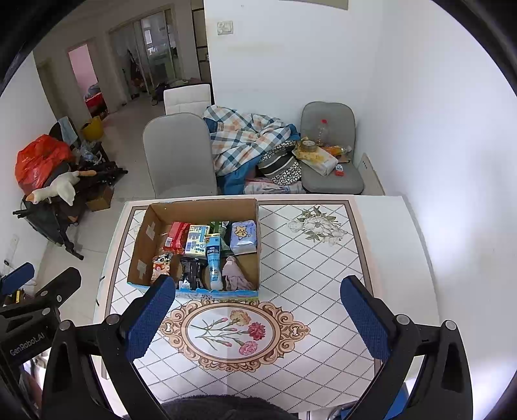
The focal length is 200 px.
Keeping the open cardboard box at (x=144, y=235) where it is, which way must the blue tissue pack be moved to reach it, right or left?
left
Horizontal direction for moving the open cardboard box at (x=144, y=235) to the crumpled pinkish cloth at (x=234, y=272)? (left/right)
right
Assess: is the blue tissue pack too wide for a finger spread of 4 cm?
yes
